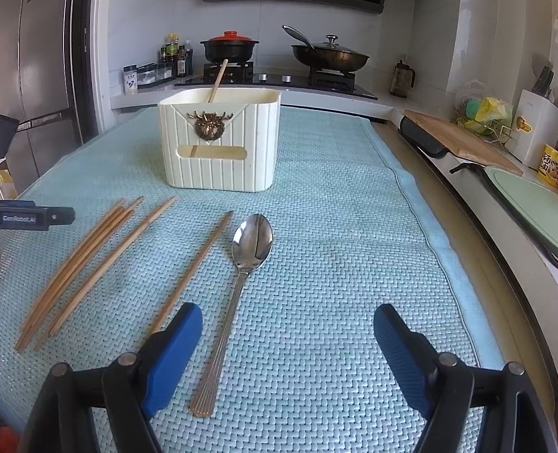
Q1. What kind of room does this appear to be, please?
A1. A kitchen.

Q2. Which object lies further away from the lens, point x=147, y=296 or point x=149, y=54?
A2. point x=149, y=54

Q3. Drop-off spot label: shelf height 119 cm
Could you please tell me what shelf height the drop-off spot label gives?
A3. The label gives a shelf height of 119 cm.

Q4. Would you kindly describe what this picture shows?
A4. A gripper reaches over a table in a kitchen, where chopsticks, a spoon and a cream container are laid out, with cookware on a stove behind them.

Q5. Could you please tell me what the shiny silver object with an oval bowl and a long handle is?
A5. It is a metal spoon.

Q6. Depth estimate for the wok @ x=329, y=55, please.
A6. 80.9 cm

